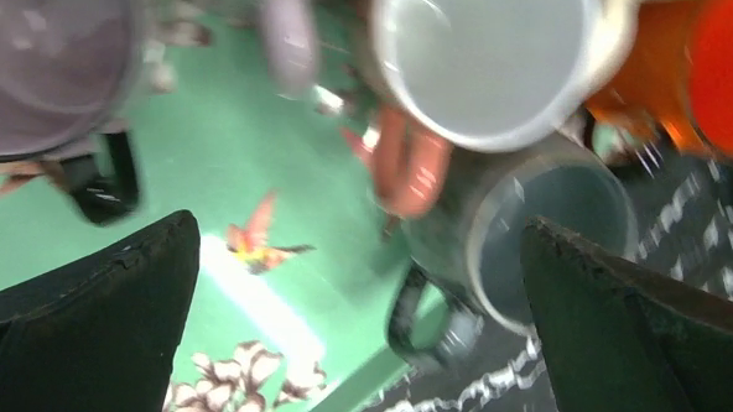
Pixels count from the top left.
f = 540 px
To tow the orange mug at (724, 79) closer to the centre of the photo, which side of it should the rope be tied to, left or right? Left
Does dragging the orange mug at (724, 79) leftward take it away from the middle of the image? No
